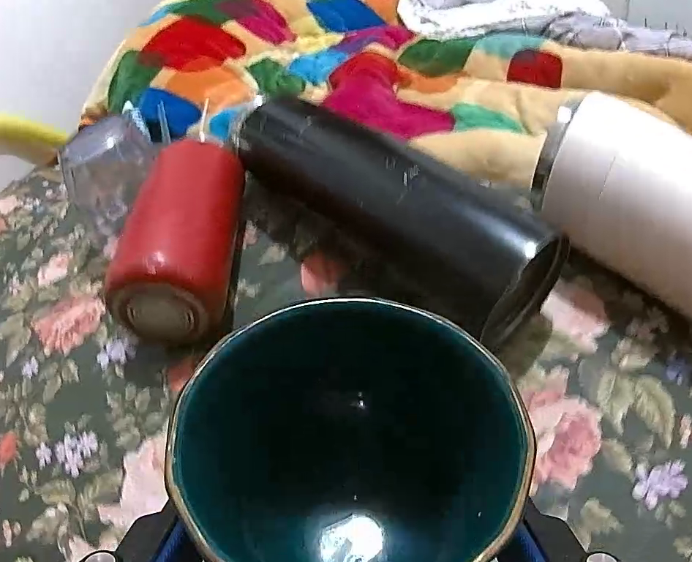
Q1. How far does the dark green cup seen at <351, 462> sit from the spot at pixel <434, 477>?
A: 0.5 inches B: 3.6 inches C: 0.9 inches D: 1.9 inches
A1. C

Q2. Does the dark green cup seen at <351, 462> sit beyond the 7.3 inches mark from the camera?
A: No B: Yes
A2. A

Q3. I'd like the distance from the camera to the spot at pixel <553, 416>.
A: 6.7 inches B: 13.7 inches C: 3.3 inches
A3. A

Q4. Please tell me the depth of the spot at pixel <362, 82> as seen from the camera.
A: 37.8 inches B: 20.9 inches
A4. B

